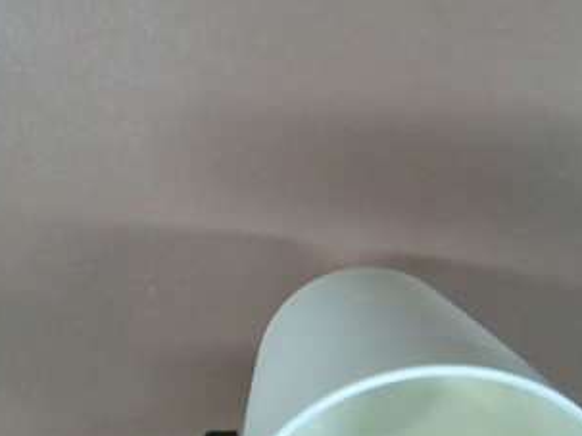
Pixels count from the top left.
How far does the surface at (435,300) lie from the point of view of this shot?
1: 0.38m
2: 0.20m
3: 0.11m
2: 0.20m
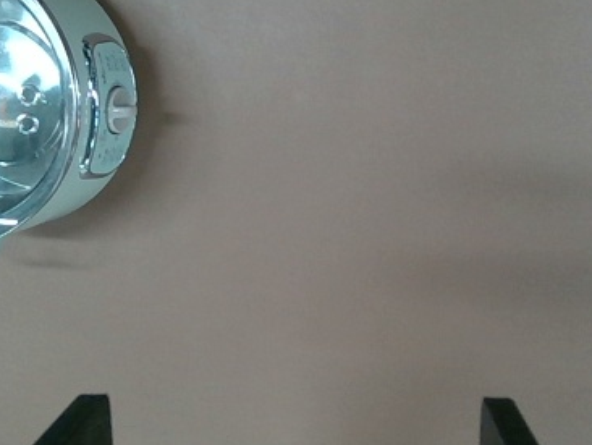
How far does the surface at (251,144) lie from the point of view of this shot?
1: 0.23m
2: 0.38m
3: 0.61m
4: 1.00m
3: 0.61m
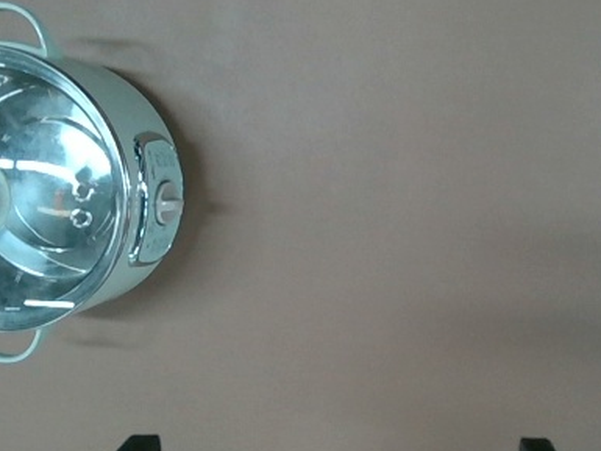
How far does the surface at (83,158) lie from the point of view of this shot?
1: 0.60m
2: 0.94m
1: 0.60m
